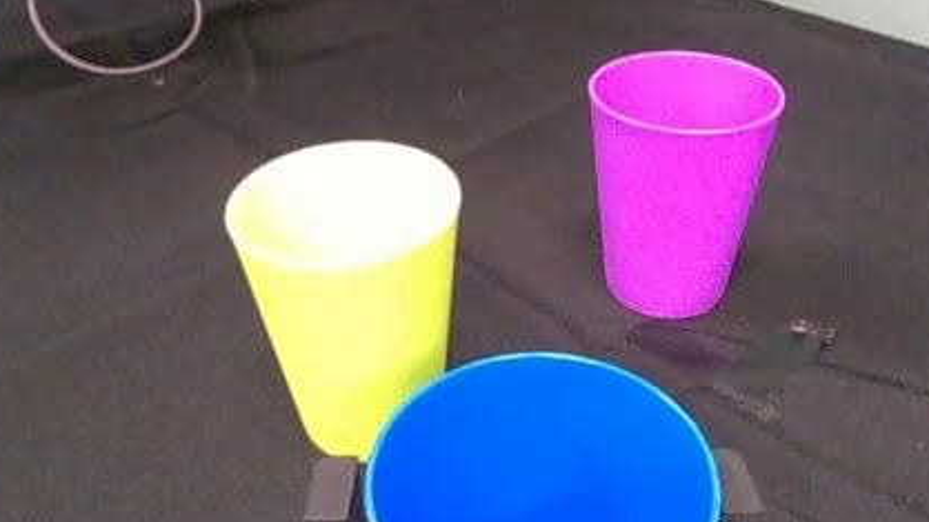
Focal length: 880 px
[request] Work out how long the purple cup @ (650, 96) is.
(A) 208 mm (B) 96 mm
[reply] B
